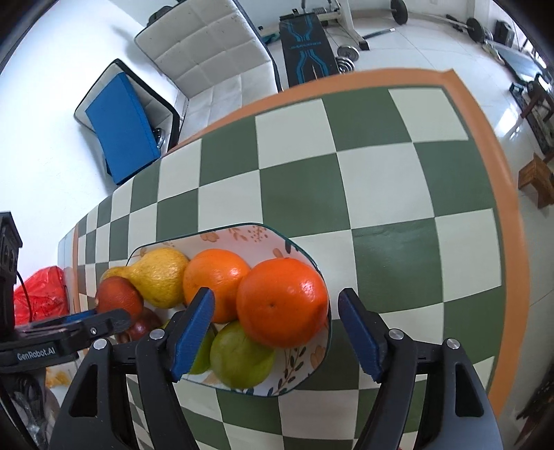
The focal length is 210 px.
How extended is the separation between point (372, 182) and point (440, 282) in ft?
0.359

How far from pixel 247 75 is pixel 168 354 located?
0.881 meters

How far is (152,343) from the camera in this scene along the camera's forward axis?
6.5cm

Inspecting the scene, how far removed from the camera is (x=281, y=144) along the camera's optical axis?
0.210m

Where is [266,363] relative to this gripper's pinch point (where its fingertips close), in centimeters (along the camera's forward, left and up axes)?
(1.1, 0.8, -6.0)

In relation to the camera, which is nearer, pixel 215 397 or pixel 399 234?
pixel 399 234

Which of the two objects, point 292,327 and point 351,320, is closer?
point 351,320

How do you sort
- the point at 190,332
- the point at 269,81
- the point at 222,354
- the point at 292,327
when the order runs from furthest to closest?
the point at 269,81
the point at 222,354
the point at 292,327
the point at 190,332

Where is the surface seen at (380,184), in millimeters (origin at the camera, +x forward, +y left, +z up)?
(170, -94, 45)

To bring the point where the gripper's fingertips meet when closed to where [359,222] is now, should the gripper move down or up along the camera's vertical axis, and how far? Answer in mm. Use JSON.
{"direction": "up", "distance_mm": 48}

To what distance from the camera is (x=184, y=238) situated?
20.4cm

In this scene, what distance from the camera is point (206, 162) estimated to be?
0.243m

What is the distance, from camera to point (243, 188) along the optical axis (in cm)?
21.8

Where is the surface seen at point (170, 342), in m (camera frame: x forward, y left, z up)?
(0.069, 0.041, -0.042)

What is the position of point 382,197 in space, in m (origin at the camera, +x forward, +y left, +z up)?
(0.168, -0.094, 0.033)

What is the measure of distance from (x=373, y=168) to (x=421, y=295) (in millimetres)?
121

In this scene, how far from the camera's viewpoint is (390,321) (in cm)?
15.2

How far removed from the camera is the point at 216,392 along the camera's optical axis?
19.8 centimetres

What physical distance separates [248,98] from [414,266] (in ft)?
2.372

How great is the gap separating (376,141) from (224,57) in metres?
0.770

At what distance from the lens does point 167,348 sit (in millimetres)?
67

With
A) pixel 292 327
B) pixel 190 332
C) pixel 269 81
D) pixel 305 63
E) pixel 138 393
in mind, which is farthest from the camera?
pixel 305 63

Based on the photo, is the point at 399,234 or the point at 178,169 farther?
the point at 178,169

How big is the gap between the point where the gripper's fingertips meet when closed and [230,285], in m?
0.041

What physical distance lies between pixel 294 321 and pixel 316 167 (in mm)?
141

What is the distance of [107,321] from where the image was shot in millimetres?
113

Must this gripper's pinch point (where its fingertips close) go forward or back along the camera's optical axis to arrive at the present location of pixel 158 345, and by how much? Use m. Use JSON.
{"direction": "back", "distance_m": 0.064}
